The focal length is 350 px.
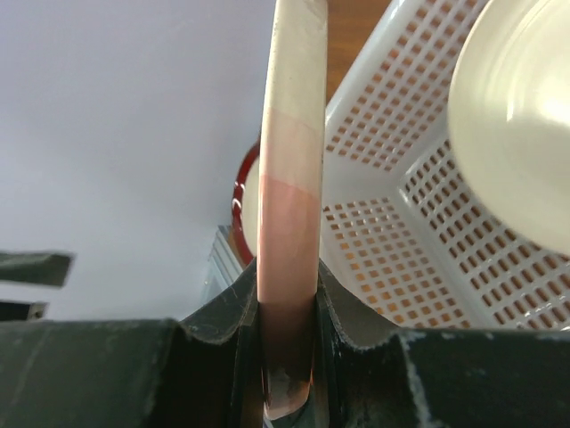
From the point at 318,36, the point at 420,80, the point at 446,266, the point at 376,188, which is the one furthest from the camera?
the point at 376,188

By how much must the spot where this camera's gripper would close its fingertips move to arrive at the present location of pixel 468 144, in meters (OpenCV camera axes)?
(0.117, -0.067, 0.078)

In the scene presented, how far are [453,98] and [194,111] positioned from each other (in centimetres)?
44.8

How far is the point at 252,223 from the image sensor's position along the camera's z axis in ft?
1.90

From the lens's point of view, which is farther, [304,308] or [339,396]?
[304,308]

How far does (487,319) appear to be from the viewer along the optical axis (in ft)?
0.93

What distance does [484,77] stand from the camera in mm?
220

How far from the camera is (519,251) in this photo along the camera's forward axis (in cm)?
26.5

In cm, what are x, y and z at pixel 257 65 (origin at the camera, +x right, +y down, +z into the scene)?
(-5.7, -25.6, 58.1)

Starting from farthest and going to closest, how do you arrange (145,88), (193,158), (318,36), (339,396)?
(193,158) → (145,88) → (318,36) → (339,396)

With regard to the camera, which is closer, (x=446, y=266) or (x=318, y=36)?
(x=318, y=36)

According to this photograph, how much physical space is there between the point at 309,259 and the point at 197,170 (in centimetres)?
58.5

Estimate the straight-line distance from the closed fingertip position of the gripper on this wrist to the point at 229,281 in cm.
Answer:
56.6

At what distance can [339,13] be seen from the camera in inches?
17.56

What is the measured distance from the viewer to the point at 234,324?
7.7 centimetres

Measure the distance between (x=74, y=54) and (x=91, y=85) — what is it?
42 mm

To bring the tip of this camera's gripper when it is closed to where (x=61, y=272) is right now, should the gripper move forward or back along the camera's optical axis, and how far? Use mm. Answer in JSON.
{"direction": "forward", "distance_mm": 79}

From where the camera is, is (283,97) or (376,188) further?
(376,188)

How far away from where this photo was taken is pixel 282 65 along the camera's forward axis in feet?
0.29

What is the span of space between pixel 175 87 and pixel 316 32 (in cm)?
51.3

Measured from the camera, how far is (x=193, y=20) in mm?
503

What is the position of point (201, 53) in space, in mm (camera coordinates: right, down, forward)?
(-139, -253, 533)

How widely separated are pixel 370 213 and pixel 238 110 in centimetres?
37.1

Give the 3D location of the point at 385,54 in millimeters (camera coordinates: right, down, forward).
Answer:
(69, -123, 259)

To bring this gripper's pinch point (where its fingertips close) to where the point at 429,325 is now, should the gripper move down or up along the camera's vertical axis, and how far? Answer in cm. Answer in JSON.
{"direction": "down", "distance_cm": 6.5}

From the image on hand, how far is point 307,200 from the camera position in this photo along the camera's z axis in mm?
89

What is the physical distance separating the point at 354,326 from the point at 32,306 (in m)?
0.29
